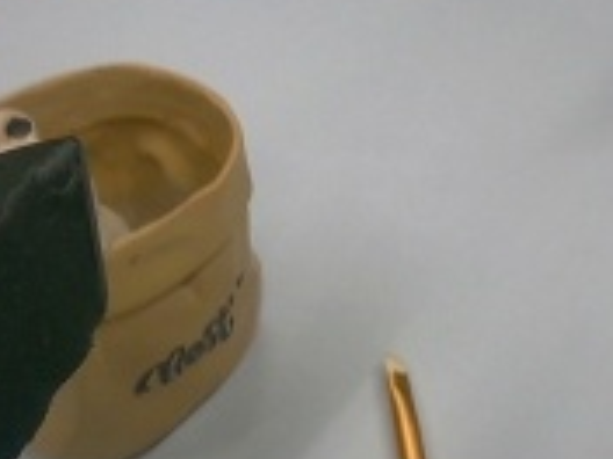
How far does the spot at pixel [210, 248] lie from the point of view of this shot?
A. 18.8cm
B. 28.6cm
A
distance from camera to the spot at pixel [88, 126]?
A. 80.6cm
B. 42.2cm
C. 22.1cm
C
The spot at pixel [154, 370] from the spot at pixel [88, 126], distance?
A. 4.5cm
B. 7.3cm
B
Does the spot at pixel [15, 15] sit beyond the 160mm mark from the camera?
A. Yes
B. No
A
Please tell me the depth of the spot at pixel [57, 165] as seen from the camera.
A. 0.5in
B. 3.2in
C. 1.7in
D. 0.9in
B
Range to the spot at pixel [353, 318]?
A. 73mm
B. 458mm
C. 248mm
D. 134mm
C
